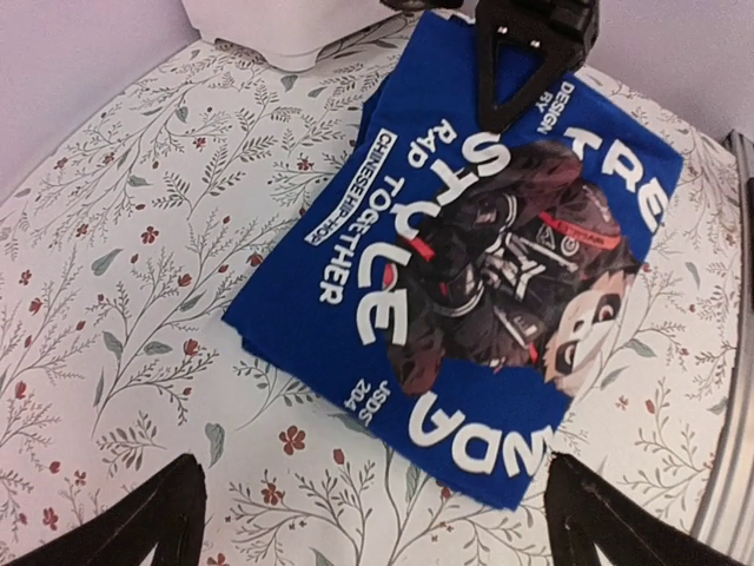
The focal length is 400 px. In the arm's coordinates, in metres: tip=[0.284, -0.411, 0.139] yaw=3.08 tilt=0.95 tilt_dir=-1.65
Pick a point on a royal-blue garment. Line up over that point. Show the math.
Royal-blue garment: at (443, 295)
Going straight down, the gripper lands at: (368, 480)
Error right in the picture: about 0.041 m
Error up in the picture: about 0.099 m
Picture right, in the arm's axes = (cos(yaw), sin(yaw)) = (cos(3.08), sin(3.08)) = (-0.998, 0.062)
Picture up, in the arm's axes = (-sin(yaw), cos(yaw)) = (-0.062, -0.998)
Move = error right * picture right + error up * picture up = 0.041 * (-0.998, 0.062) + 0.099 * (-0.062, -0.998) = (-0.047, -0.096) m
Goal = tip + move = (0.284, -0.411) + (-0.047, -0.096) = (0.237, -0.507) m
Distance to move = sqrt((-0.047)^2 + (-0.096)^2) = 0.107 m
Already lined up (within 0.02 m)? 0.107 >= 0.02, so no
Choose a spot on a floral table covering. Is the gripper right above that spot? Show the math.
Floral table covering: at (137, 230)
Going straight down, the gripper lands at: (368, 480)
Error right in the picture: about -0.194 m
Error up in the picture: about 0.177 m
Picture right, in the arm's axes = (cos(yaw), sin(yaw)) = (cos(3.08), sin(3.08)) = (-0.998, 0.062)
Picture up, in the arm's axes = (-sin(yaw), cos(yaw)) = (-0.062, -0.998)
Move = error right * picture right + error up * picture up = -0.194 * (-0.998, 0.062) + 0.177 * (-0.062, -0.998) = (0.183, -0.189) m
Goal = tip + move = (0.284, -0.411) + (0.183, -0.189) = (0.467, -0.600) m
Distance to move = sqrt(0.183^2 + (-0.189)^2) = 0.263 m
Lined up (within 0.02 m)? 0.263 >= 0.02, so no
